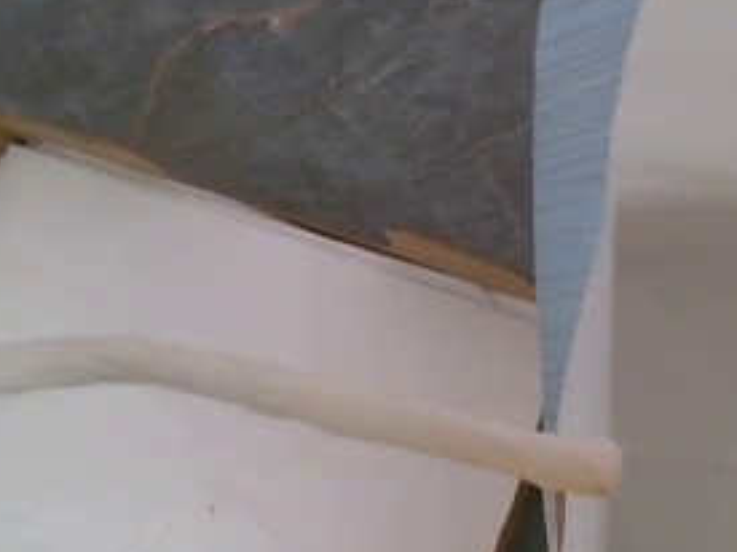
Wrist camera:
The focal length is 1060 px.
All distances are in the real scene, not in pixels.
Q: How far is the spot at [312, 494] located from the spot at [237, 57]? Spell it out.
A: sixteen centimetres
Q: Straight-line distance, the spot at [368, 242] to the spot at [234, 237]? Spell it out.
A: four centimetres
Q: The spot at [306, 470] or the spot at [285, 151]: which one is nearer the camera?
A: the spot at [306, 470]
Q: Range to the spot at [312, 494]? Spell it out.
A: thirty-three centimetres
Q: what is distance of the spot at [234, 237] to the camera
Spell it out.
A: thirty-five centimetres
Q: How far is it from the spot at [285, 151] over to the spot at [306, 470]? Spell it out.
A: twelve centimetres
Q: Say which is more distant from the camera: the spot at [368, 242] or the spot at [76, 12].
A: the spot at [76, 12]
